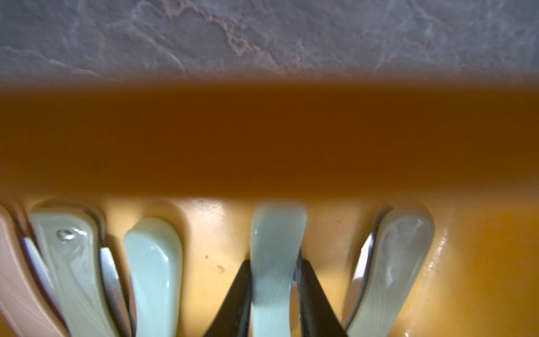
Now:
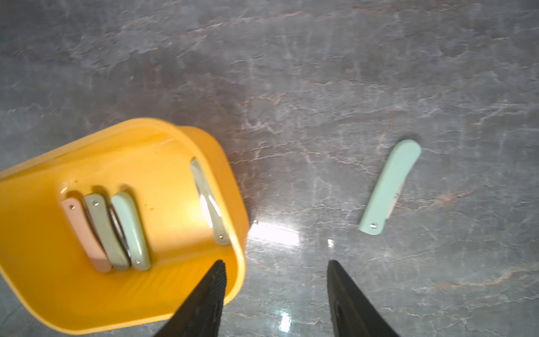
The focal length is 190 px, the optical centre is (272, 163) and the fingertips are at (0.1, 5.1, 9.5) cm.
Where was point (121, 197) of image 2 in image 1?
[155, 236]
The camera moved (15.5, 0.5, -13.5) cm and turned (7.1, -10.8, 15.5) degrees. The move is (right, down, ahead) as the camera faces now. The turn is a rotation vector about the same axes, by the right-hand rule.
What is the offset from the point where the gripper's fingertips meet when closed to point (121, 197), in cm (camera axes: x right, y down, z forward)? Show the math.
Same point in image 1: (155, 236)
Lens distortion: small
Without the rotation = (155, 236) rotated by (-7.1, 10.8, -15.5) degrees = (219, 281)
Shift in x = 219 - 121 = 98 px
Pixels from centre = 219 - 272 = -53 px
Depth = (focal length · move right - pixels from centre · move ahead) / shift = (190 · 15.5 - (-53) · (-13.5)) / 98 = (2945 - 715.5) / 98 = 2229.5 / 98 = 22.8 cm
Right of the camera ≈ -18.3 cm
Down from the camera ≈ 3.7 cm
Offset = (right, down, depth) - fingertips = (-18.3, 3.7, 22.8) - (0.1, 5.1, 9.5) = (-18.4, -1.4, 13.3) cm
Between the fingers? no
